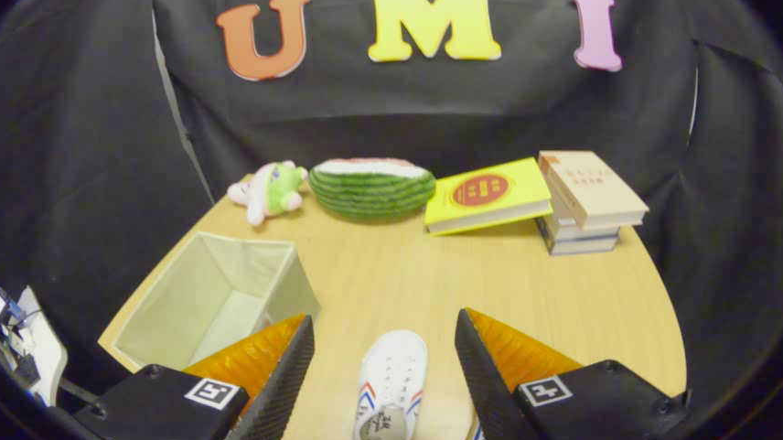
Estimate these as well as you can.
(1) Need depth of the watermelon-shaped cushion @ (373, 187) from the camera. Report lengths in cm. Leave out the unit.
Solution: 63.6
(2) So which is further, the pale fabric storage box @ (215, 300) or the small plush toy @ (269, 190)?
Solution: small plush toy
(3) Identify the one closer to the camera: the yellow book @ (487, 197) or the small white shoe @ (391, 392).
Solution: small white shoe
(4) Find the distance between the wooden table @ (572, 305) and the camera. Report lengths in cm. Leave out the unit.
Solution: 42.3
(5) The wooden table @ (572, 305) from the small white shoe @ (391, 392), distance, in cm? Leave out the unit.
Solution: 35.1
